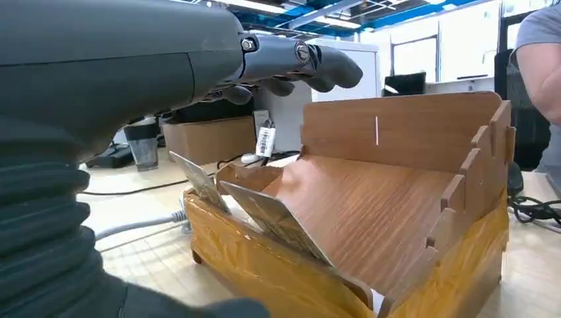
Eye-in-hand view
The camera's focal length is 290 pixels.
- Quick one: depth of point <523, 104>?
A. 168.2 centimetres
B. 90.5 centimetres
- B.
